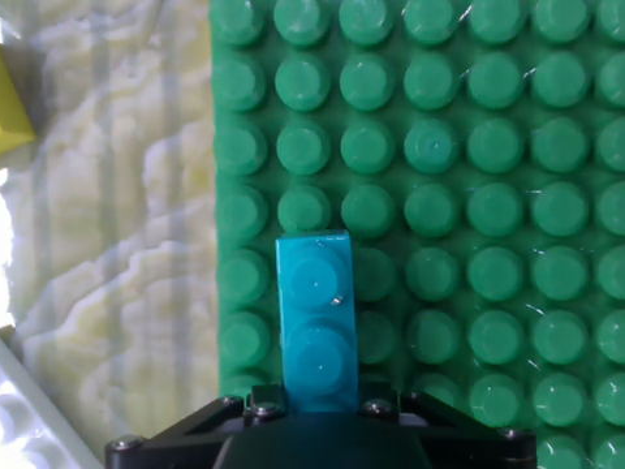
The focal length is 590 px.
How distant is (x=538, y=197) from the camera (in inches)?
11.24

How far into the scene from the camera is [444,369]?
0.29 meters

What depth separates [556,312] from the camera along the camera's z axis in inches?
11.37

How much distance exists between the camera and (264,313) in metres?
0.29

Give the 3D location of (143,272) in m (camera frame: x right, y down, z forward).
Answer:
(-0.100, 0.023, 0.354)

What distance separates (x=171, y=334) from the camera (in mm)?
356

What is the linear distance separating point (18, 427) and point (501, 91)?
31.2 centimetres

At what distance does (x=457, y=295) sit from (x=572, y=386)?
2.82 inches

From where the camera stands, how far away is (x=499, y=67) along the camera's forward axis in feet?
0.92

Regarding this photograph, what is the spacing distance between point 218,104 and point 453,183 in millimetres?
123

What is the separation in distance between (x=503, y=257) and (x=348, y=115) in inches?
4.06

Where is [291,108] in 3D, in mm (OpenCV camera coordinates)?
(-11, -62, 289)

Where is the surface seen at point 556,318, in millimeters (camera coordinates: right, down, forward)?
(121, 41, 288)

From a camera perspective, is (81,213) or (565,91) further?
(81,213)

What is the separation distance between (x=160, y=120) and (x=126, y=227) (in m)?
0.07

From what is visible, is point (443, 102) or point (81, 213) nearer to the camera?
point (443, 102)

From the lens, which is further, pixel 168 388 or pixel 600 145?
pixel 168 388

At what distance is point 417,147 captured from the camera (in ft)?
0.93

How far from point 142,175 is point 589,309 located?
0.26m

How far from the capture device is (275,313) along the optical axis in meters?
0.29

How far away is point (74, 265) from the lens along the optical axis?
355mm
